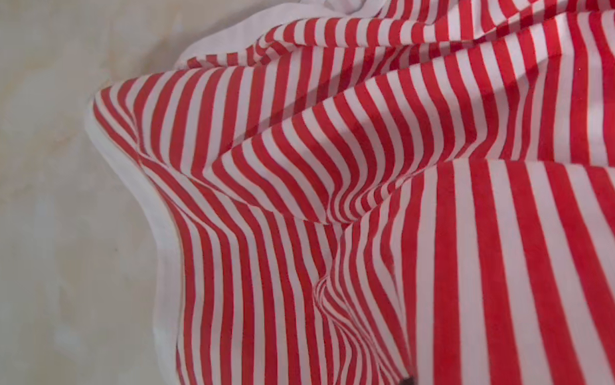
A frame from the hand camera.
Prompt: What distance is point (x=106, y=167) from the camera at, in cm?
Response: 29.5 cm

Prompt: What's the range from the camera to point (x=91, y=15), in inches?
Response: 12.2 in

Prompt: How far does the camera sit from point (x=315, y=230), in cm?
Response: 21.2 cm

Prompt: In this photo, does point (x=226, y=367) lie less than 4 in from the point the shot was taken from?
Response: no

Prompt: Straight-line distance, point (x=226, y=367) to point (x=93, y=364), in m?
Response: 0.101 m

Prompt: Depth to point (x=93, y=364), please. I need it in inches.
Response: 11.4 in

